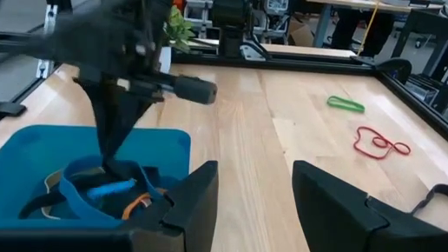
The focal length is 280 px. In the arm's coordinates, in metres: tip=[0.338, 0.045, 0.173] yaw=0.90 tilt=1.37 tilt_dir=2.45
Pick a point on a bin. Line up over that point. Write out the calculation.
Bin: pixel (0, 153)
Going straight down, the gripper lands: below the picture
Offset right in the picture ≈ -0.220 m
Offset up in the picture ≈ 0.129 m
Picture right, in the arm's axes = (cos(yaw), sin(yaw)) = (cos(0.90), sin(0.90)) = (0.622, 0.783)
Picture up, in the arm's axes = (-sin(yaw), cos(yaw)) = (-0.783, 0.622)
Move = offset right * picture right + offset up * picture up = -0.220 * (0.622, 0.783) + 0.129 * (-0.783, 0.622) = (-0.238, -0.092) m
Goal = tip + move = (0.338, 0.045) + (-0.238, -0.092) = (0.100, -0.047) m
Distance to move = sqrt((-0.238)^2 + (-0.092)^2) = 0.255 m
Lined up before moving (within 0.02 m)? 0.255 >= 0.02, so no
